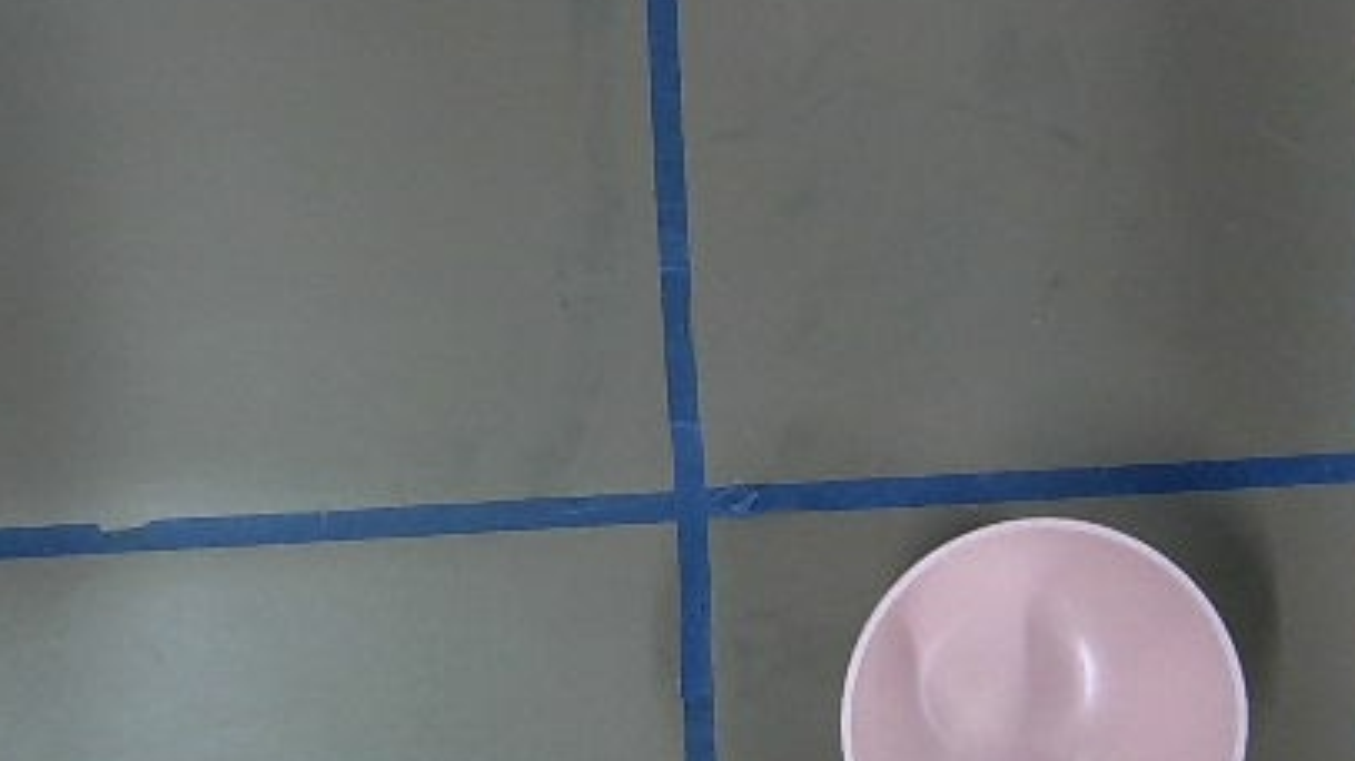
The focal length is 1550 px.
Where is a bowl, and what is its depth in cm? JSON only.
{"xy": [1046, 715], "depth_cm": 50.8}
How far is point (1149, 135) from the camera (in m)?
0.510
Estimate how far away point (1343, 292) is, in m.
0.512
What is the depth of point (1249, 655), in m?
0.514
